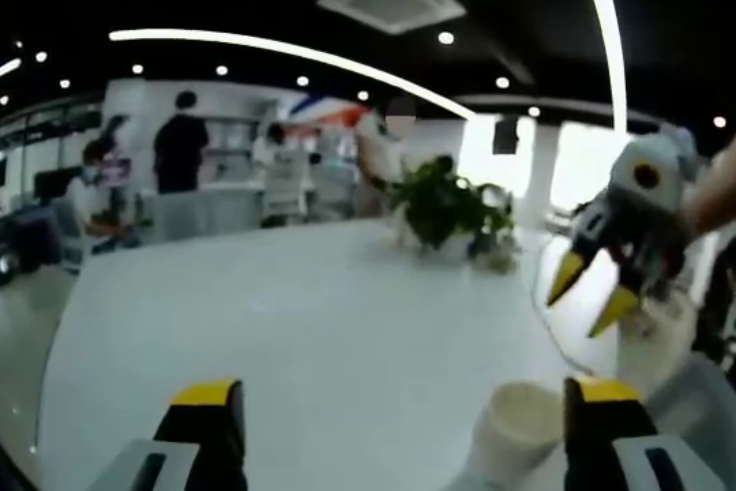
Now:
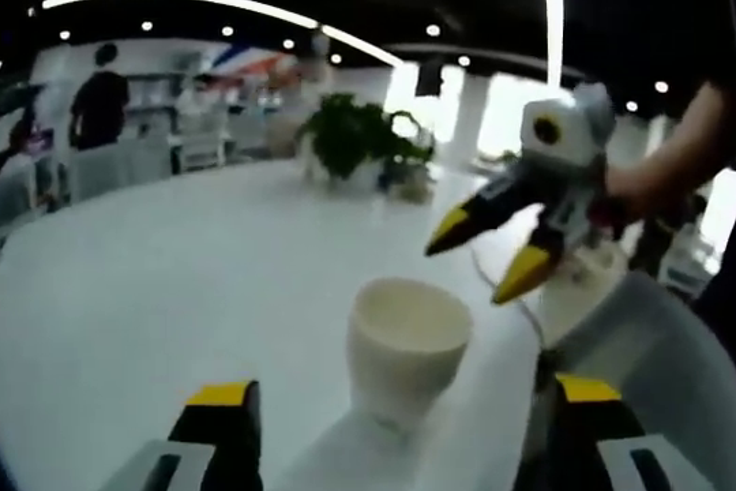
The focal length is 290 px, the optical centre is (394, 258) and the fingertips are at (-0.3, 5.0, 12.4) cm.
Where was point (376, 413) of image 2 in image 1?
[471, 477]
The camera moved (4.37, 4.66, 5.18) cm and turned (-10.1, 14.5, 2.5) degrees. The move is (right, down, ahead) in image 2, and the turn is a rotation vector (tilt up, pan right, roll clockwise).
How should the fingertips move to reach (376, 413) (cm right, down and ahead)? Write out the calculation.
In image 1: (471, 477)
Lens distortion: too large to triangulate
Depth ≈ 17.2 cm
Right of the camera ≈ -1.2 cm
Down from the camera ≈ 10.2 cm
From the fingertips = (right, down, depth) − fingertips = (-1.2, 10.2, 17.2) − (-0.3, 5.0, 12.4) = (-0.9, 5.2, 4.8) cm
Between the fingers? no
